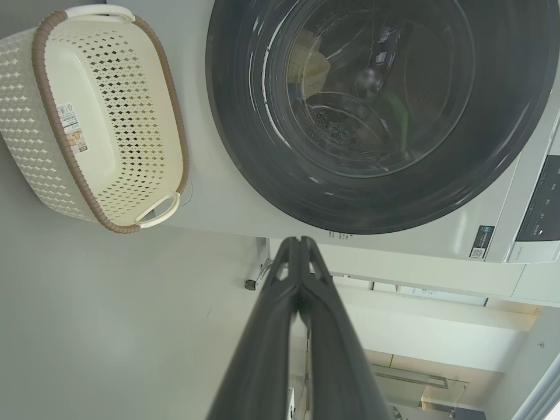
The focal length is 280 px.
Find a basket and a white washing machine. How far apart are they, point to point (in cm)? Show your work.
Basket: pixel (77, 80), depth ~ 43.4 cm
White washing machine: pixel (402, 121), depth ~ 44.0 cm
Offset in the image plane ~ 51.4 cm
Depth offset = 44.0 - 43.4 = 0.6 cm
Straight-line distance = sqrt(offset in the image plane**2 + depth offset**2) = sqrt(51.4**2 + 0.6**2) = 51.4 cm
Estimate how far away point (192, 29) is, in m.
0.428
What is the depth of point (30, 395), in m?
0.401
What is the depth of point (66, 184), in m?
0.316
